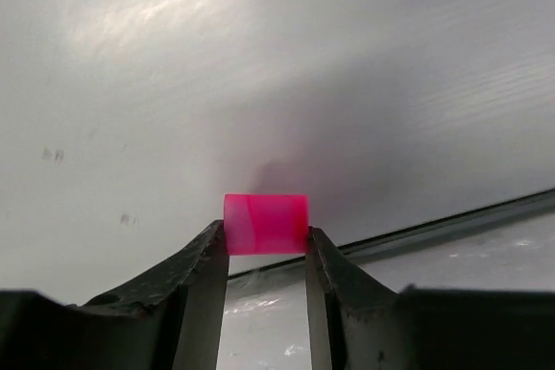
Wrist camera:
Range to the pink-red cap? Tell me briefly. 13.9 centimeters or so.
